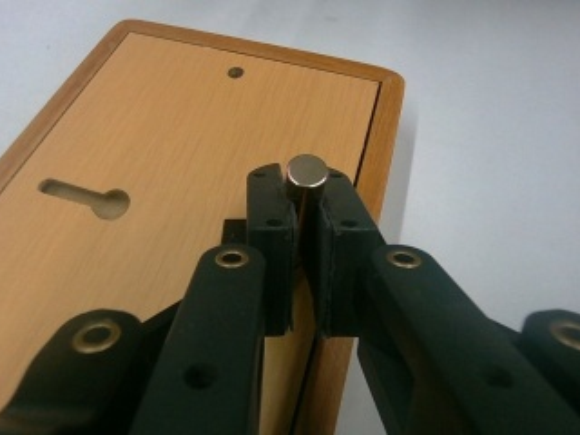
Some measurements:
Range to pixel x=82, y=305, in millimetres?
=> About 99 millimetres
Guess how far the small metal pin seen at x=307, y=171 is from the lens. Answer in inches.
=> About 3.8 inches
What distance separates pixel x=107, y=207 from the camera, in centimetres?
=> About 11.7 centimetres
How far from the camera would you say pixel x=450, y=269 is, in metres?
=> About 0.131 metres
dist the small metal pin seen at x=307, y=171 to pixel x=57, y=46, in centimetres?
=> About 16.8 centimetres
